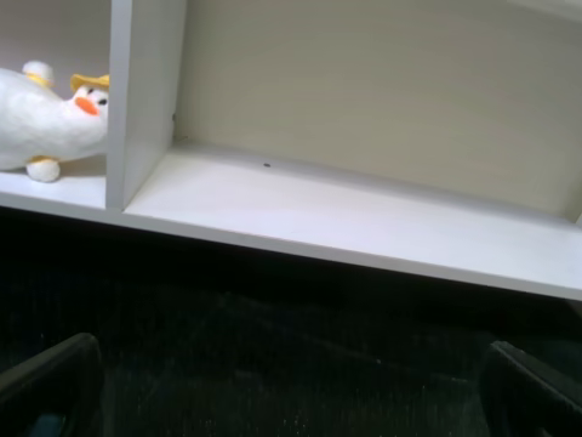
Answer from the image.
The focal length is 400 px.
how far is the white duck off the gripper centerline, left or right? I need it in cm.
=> left 19.7 cm
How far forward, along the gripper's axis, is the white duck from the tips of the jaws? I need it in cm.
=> approximately 20.4 cm
